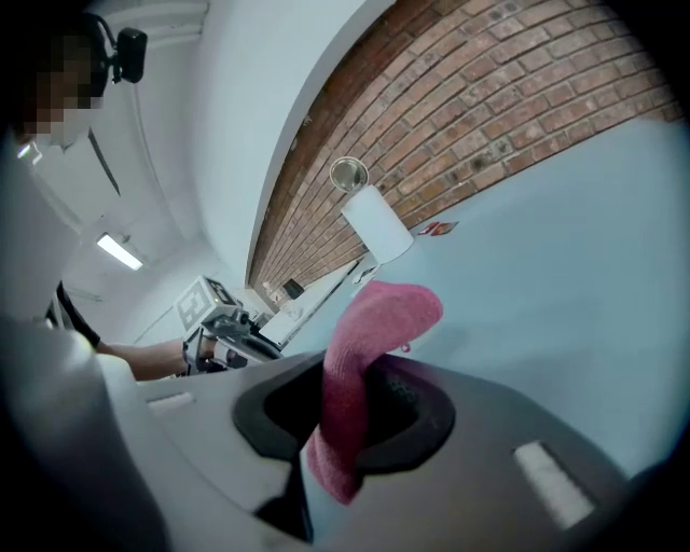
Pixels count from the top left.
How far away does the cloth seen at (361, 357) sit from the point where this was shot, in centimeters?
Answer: 8.6
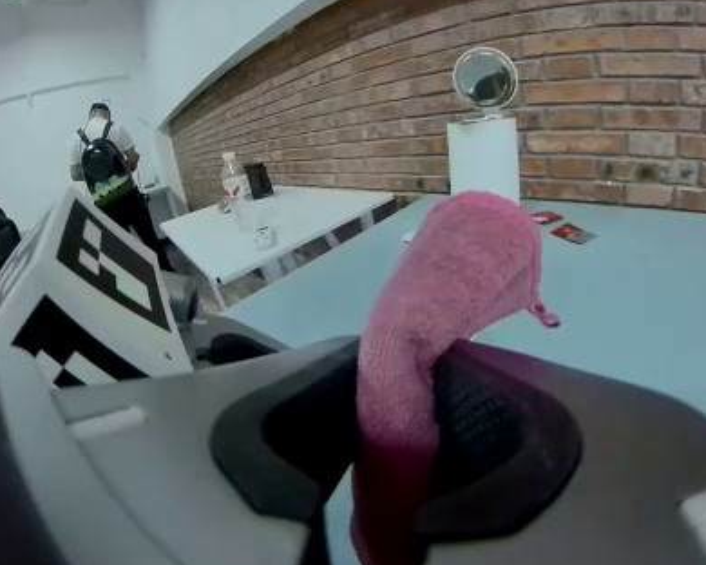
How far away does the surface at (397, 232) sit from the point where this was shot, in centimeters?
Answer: 56.4
